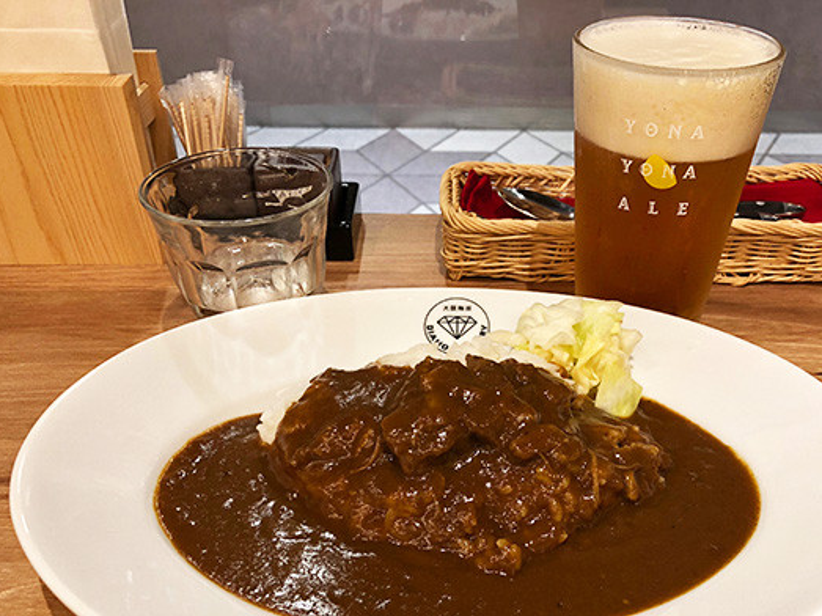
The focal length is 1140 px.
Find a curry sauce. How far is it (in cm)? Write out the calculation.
Position in the image: (444, 585)
Edge pixels: (170, 538), (745, 542)
Span in pixels = sqrt((745 - 170)^2 + (542 - 538)^2) = 575 px
Physical span ≈ 20.5 cm
Depth = focal length * physical span / span in pixels = 1140 * 20.5 / 575 = 40.6 cm
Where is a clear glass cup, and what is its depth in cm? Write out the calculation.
Position in the image: (662, 151)
Edge pixels: (637, 302), (687, 19)
Span in pixels = sqrt((687 - 637)^2 + (302 - 19)^2) = 287 px
Physical span ≈ 12.4 cm
Depth = focal length * physical span / span in pixels = 1140 * 12.4 / 287 = 49.3 cm
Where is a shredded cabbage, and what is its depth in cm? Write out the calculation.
Position in the image: (583, 348)
Edge pixels: (528, 308), (642, 390)
Span in pixels = sqrt((642 - 528)^2 + (390 - 308)^2) = 140 px
Physical span ≈ 5.9 cm
Depth = focal length * physical span / span in pixels = 1140 * 5.9 / 140 = 48.0 cm
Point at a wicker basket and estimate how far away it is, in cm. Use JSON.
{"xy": [739, 250], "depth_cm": 57.5}
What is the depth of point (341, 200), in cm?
62.2
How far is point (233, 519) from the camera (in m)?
0.419
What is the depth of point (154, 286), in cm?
57.8
